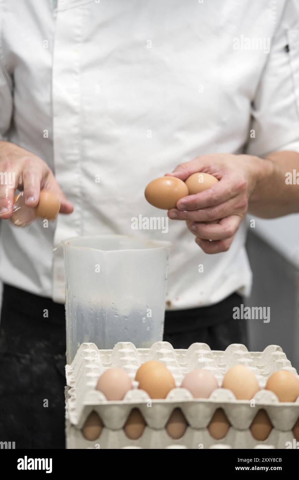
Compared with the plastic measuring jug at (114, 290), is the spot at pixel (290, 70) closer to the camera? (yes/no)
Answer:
no
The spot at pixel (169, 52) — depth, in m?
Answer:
roughly 1.267 meters
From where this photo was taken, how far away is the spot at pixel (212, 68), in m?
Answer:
roughly 1.276 meters
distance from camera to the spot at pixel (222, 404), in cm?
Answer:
roughly 89.7 centimeters
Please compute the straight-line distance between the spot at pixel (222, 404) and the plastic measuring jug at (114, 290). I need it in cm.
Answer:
roughly 24.5 centimeters
